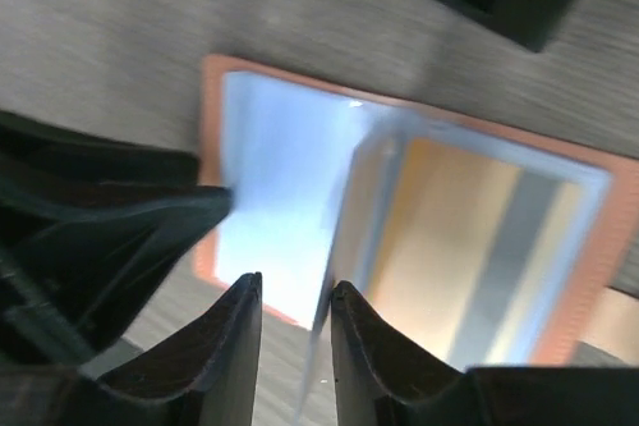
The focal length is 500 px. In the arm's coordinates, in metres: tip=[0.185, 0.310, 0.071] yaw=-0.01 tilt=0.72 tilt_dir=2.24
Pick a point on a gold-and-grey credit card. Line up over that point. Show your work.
Gold-and-grey credit card: pixel (468, 241)
Spot straight below the gripper: (344, 250)
Error right in the picture ≈ 0.040 m
Error up in the picture ≈ 0.007 m
Picture right, in the arm's axes = (cos(yaw), sin(yaw)) = (cos(-0.01), sin(-0.01)) = (1.000, -0.010)
Picture up, in the arm's axes = (-sin(yaw), cos(yaw)) = (0.010, 1.000)
Move = error right × picture right + error up × picture up = 0.040 × (1.000, -0.010) + 0.007 × (0.010, 1.000) = (0.040, 0.007) m
Target = tip + move = (0.185, 0.310) + (0.040, 0.007) = (0.225, 0.317) m
Distance to move = √(0.040² + 0.007²) = 0.041 m
Lined up already (within 0.02 m)? 0.041 ≥ 0.02, so no
